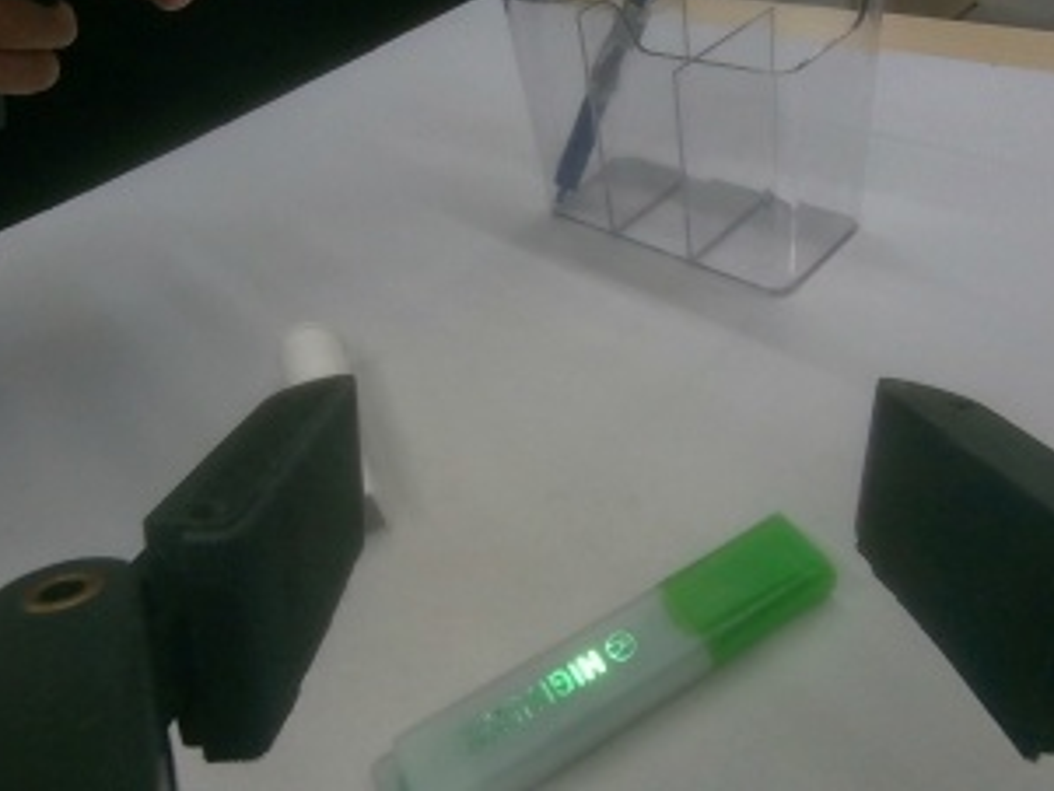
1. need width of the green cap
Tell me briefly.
The breadth of the green cap is about 23 mm.
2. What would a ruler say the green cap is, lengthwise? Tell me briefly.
The actual length of the green cap is close to 39 mm.
